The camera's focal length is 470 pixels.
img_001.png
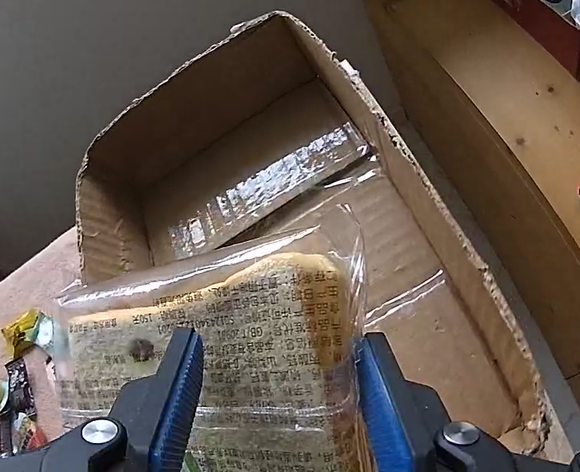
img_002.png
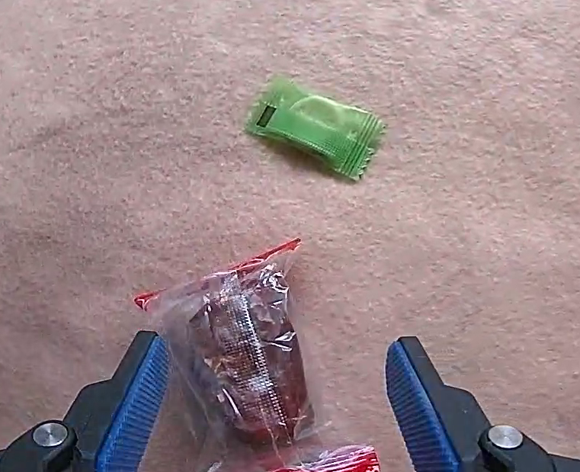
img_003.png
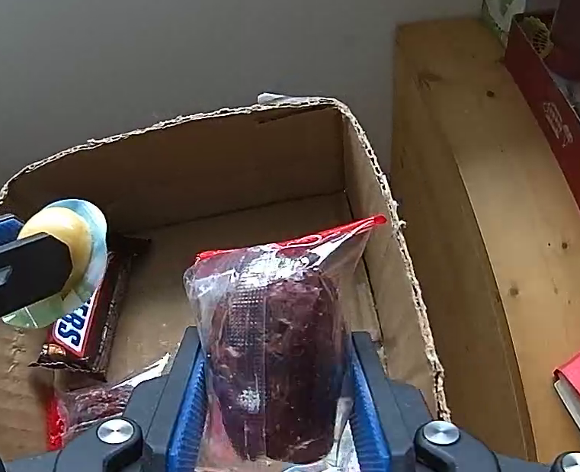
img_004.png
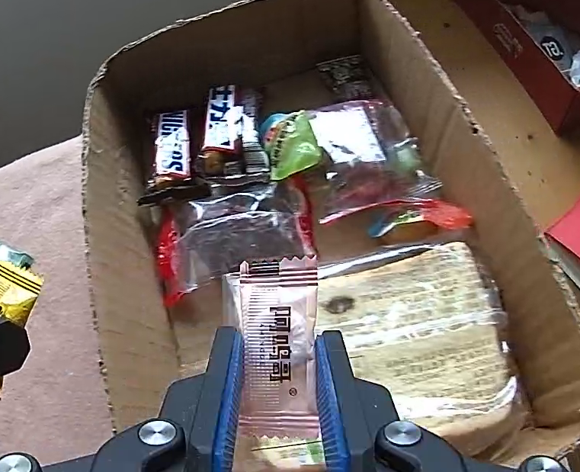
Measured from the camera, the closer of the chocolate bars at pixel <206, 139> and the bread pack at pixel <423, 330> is the bread pack.
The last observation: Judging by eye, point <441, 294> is 7.3 inches from the camera.
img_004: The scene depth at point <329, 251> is 9.2 inches.
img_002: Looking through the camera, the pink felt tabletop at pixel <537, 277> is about 5.8 inches away.
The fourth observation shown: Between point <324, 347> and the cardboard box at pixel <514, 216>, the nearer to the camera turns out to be point <324, 347>.
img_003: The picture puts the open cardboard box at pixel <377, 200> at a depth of 6.4 inches.
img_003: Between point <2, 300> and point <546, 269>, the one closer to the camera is point <2, 300>.
